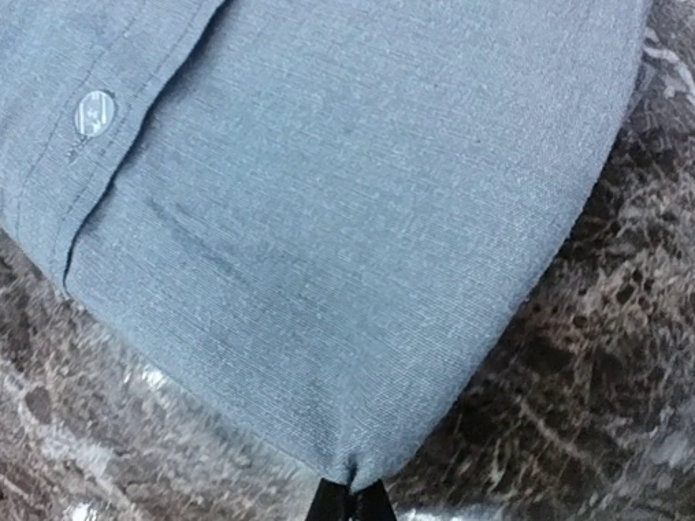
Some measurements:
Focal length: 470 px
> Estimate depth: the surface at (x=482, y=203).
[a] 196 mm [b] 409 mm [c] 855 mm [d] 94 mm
d
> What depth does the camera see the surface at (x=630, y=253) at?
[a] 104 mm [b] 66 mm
a
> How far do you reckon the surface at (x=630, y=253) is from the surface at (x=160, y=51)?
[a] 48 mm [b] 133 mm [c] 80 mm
b
